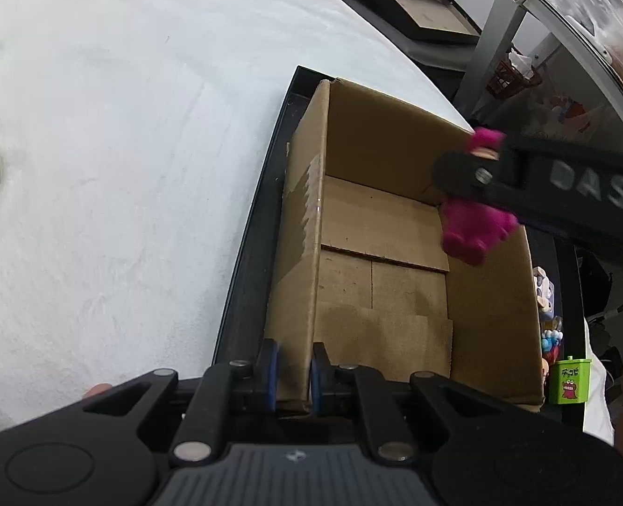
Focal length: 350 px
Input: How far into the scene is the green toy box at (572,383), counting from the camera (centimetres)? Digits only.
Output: 27.6
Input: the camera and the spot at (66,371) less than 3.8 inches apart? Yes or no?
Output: no
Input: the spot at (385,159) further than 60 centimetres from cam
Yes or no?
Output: no
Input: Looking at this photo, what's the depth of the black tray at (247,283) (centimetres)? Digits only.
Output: 22.5
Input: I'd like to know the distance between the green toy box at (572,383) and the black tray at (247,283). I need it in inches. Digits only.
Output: 13.8
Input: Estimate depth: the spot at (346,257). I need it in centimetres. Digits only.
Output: 25.7
